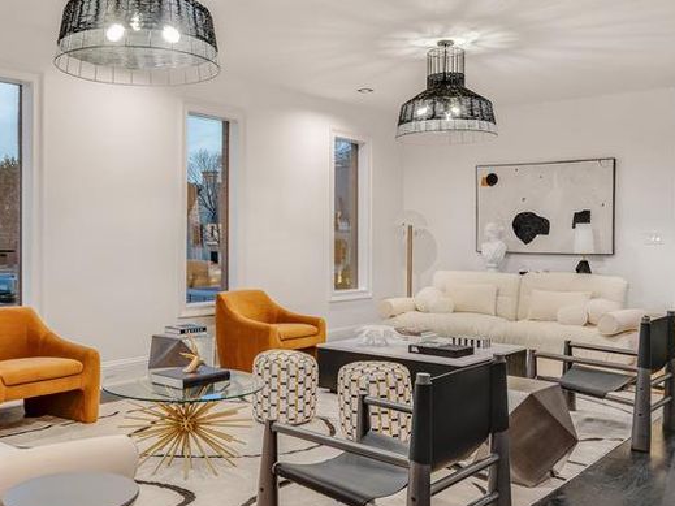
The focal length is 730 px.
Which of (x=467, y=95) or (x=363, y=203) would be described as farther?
(x=363, y=203)

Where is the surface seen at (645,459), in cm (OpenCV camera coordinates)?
(164, 112, 413)

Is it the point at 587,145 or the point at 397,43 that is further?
the point at 587,145

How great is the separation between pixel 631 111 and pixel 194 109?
4458 millimetres

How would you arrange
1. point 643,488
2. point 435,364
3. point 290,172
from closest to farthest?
point 643,488
point 435,364
point 290,172

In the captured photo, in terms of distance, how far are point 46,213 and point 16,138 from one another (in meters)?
0.62

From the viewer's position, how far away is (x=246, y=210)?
23.2 ft

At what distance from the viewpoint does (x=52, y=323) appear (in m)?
5.25

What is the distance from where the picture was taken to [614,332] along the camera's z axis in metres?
6.26

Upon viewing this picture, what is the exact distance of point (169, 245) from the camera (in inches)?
245

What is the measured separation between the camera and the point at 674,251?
759 centimetres

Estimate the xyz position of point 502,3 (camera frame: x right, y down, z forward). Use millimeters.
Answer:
(1047, -1612, 4892)

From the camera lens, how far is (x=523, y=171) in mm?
8479

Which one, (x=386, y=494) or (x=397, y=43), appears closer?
(x=386, y=494)

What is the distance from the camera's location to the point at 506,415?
2.77 metres

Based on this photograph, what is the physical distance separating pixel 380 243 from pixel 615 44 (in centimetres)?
360

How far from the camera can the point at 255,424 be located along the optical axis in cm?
464

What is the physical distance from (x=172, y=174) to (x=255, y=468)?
10.7 feet

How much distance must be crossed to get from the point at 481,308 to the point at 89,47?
17.2 ft

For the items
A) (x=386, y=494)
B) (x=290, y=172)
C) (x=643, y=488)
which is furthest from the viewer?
(x=290, y=172)

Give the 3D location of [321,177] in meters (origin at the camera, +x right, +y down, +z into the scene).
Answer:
(-0.19, -0.83, 8.02)

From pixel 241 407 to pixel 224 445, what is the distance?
97 cm

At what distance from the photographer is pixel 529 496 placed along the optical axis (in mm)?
3460
